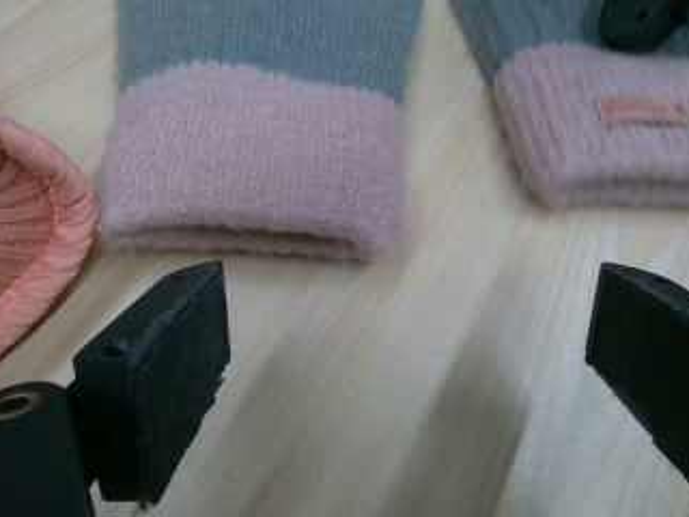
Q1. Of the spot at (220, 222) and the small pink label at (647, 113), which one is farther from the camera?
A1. The small pink label at (647, 113) is deeper.

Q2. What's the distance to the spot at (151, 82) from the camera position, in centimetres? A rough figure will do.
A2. About 14 cm from the camera.

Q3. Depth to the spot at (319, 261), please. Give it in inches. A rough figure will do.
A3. Close to 5 in.

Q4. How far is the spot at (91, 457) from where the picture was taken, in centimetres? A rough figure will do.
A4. That's 7 cm.

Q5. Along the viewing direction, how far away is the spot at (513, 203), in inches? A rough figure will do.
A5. About 6 in.

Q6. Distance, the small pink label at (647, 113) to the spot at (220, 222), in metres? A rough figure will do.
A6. Approximately 0.13 m.

